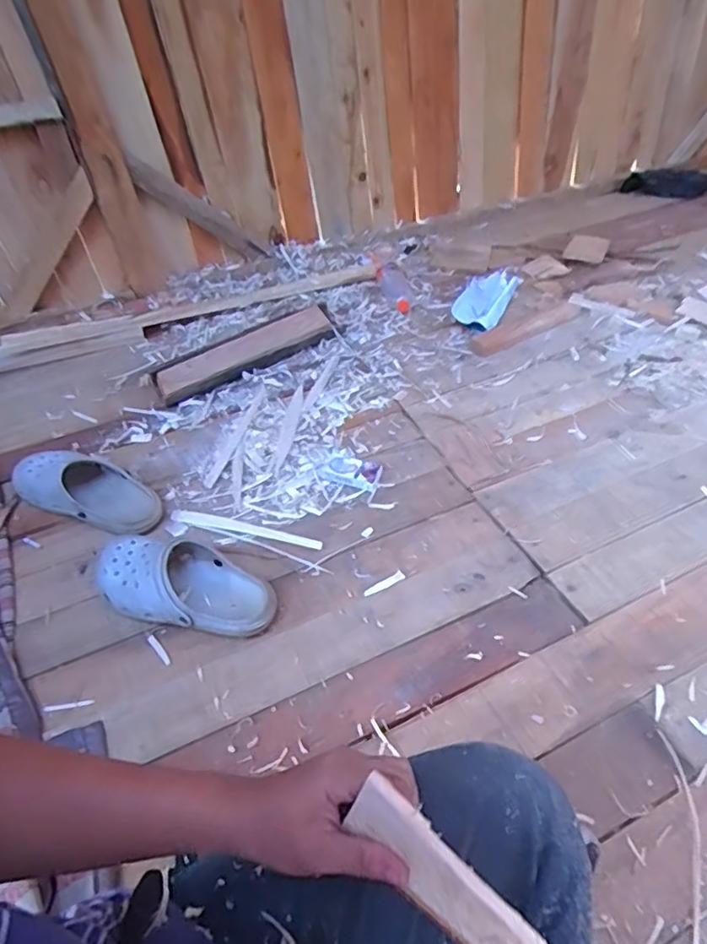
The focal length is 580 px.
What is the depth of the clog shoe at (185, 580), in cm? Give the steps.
Opposite edges: (94, 569), (277, 601)
True size across the line of sight ≈ 26.3 cm
Size in pixels = √((277 − 94)² + (601 − 569)²) = 186 px
Depth = focal length × true size / size in pixels = 580 × 26.3 / 186 = 82.0 cm
